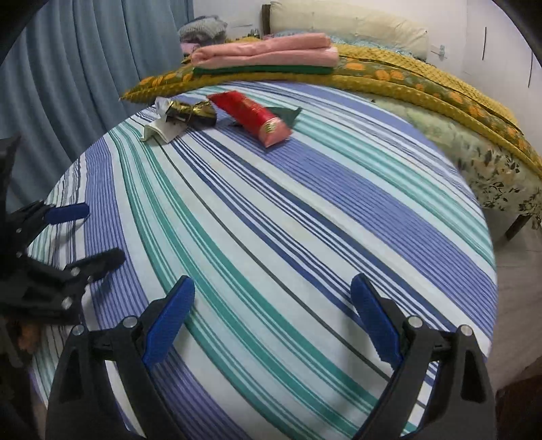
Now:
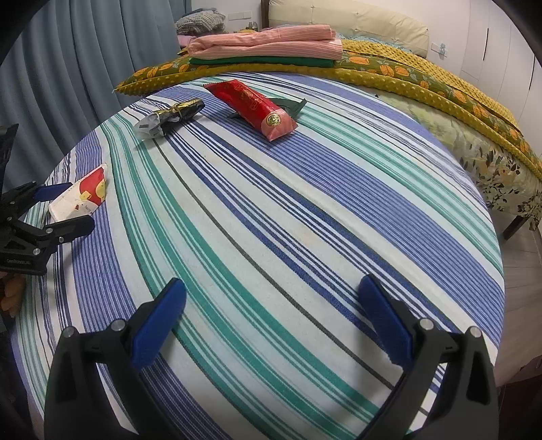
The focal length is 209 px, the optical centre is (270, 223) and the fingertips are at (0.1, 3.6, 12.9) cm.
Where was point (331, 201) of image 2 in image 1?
[321, 200]
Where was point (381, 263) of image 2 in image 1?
[371, 258]
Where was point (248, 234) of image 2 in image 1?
[247, 230]
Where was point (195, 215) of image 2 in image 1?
[199, 214]
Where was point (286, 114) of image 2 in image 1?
[281, 122]
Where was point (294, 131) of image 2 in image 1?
[289, 137]
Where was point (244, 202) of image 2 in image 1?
[243, 202]
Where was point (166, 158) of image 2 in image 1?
[172, 163]
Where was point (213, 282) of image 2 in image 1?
[217, 274]
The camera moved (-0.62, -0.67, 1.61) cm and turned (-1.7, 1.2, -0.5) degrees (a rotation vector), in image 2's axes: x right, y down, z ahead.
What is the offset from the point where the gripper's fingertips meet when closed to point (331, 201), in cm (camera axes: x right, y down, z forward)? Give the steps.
Same point in image 1: (321, 200)
Lens distortion: too large to triangulate
Depth: about 14.7 cm
Right of the camera: about 4.5 cm
Down from the camera: about -1.6 cm
Offset = (right, down, depth) - fingertips = (4.5, -1.6, 14.7) - (0.1, 3.6, 12.9) = (4.4, -5.2, 1.8) cm
Between the fingers? no
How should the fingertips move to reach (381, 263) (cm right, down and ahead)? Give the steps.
Same point in image 1: (371, 258)
Lens distortion: too large to triangulate
Depth: about 11.8 cm
Right of the camera: about 7.1 cm
Down from the camera: about 2.5 cm
Offset = (right, down, depth) - fingertips = (7.1, 2.5, 11.8) - (0.1, 3.6, 12.9) = (7.0, -1.1, -1.1) cm
Between the fingers? no
